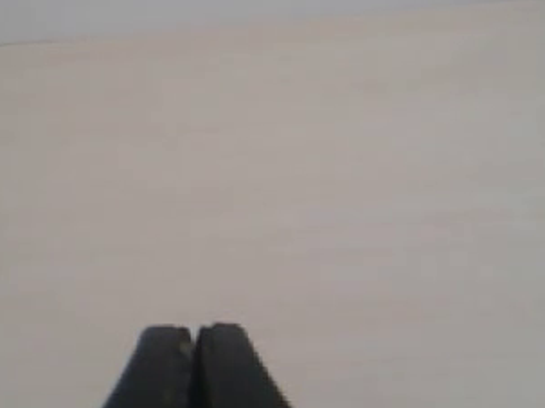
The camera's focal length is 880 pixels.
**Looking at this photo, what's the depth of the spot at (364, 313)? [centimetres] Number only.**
43.2

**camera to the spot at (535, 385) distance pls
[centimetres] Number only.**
39.8

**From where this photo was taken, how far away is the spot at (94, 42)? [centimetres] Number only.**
67.6

